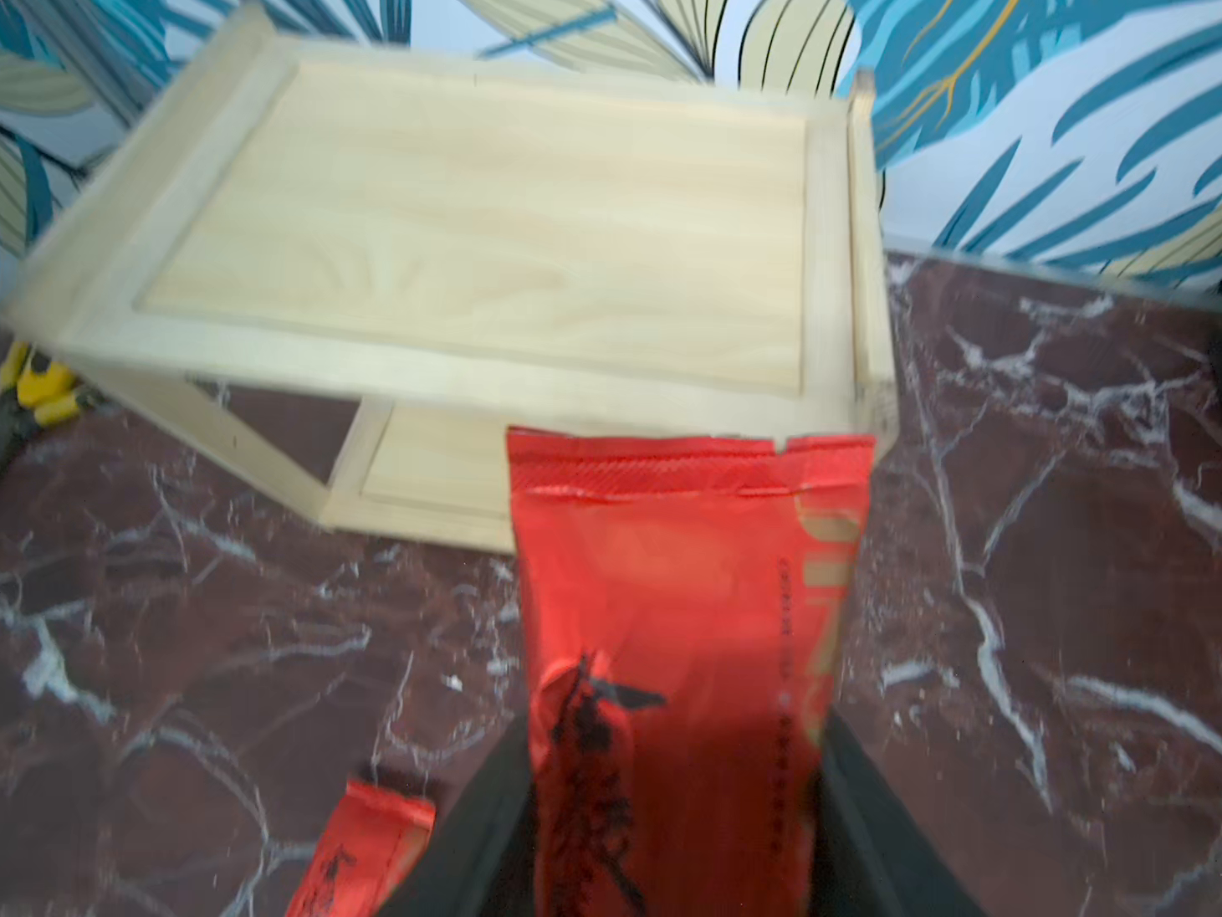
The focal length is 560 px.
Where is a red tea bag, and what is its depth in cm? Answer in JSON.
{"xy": [683, 542], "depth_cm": 7.9}
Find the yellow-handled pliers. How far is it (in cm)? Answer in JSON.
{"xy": [43, 396], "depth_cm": 41.5}
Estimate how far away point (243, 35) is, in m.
0.27
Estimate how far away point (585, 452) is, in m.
0.08
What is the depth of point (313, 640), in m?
0.36
